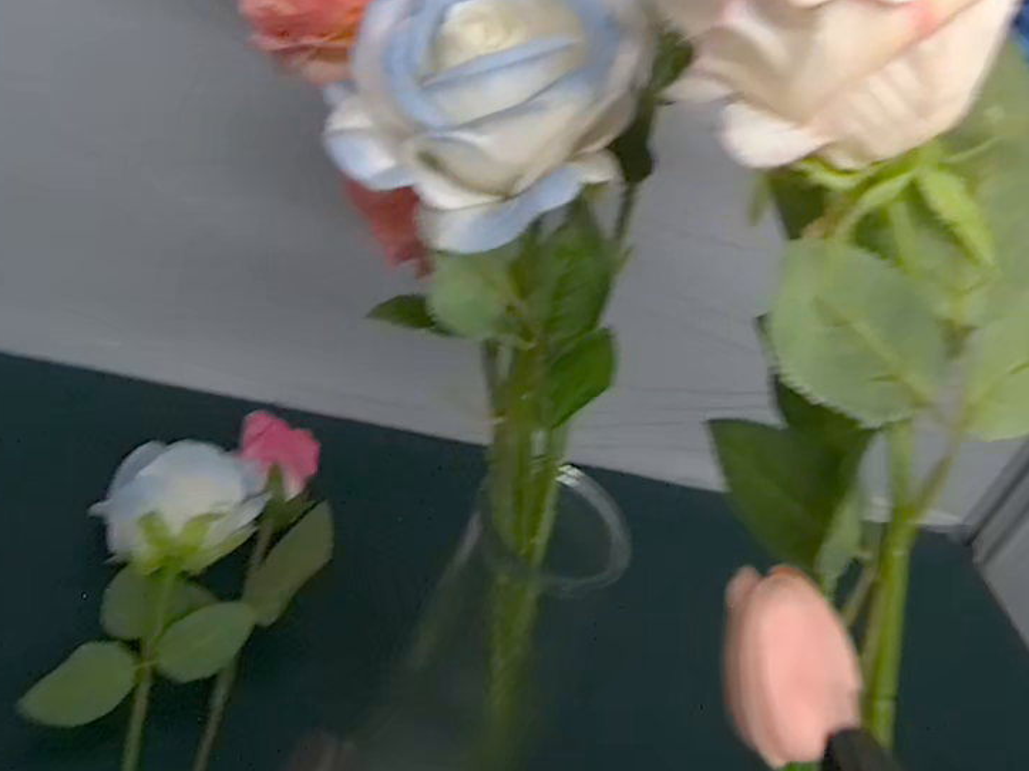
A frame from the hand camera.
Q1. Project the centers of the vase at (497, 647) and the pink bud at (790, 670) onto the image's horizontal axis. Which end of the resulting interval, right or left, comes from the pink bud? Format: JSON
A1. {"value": "right"}

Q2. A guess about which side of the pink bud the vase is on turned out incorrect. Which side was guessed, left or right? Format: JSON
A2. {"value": "right"}

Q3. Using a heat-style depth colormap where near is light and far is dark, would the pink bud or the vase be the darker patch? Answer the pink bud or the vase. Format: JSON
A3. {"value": "the vase"}

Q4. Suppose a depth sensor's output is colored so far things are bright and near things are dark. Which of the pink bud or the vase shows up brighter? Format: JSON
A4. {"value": "the vase"}

